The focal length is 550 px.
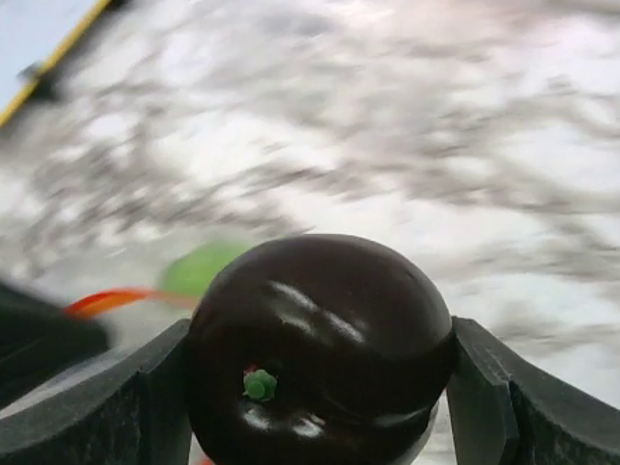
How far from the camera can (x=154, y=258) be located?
456 millimetres

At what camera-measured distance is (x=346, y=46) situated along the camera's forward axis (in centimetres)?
52.9

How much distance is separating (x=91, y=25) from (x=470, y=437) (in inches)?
26.17

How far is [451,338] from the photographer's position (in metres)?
0.129

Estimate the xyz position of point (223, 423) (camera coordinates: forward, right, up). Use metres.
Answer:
(0.121, -0.019, -0.042)

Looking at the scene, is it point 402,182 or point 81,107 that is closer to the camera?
point 402,182

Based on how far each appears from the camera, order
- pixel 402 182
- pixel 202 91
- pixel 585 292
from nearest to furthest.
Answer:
pixel 585 292, pixel 402 182, pixel 202 91

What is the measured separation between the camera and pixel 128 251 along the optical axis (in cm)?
46.6

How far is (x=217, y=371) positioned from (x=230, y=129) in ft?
1.344

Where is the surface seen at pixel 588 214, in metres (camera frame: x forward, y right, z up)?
(0.378, 0.198, 0.013)

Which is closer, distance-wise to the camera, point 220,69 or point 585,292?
point 585,292

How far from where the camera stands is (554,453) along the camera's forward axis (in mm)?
69

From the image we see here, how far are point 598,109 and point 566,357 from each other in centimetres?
20.8

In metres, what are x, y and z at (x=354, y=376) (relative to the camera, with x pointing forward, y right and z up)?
(0.113, 0.009, -0.030)

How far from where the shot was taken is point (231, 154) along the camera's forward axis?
1.617 ft

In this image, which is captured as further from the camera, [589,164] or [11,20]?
[11,20]

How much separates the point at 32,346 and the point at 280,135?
280 millimetres

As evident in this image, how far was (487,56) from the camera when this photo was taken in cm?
47.9

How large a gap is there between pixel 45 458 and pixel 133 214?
1.430 ft

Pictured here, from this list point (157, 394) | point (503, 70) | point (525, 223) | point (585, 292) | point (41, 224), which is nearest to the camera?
point (157, 394)

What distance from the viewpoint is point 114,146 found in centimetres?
53.7

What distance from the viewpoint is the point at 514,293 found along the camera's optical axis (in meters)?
0.362

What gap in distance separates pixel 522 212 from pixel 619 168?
79 millimetres
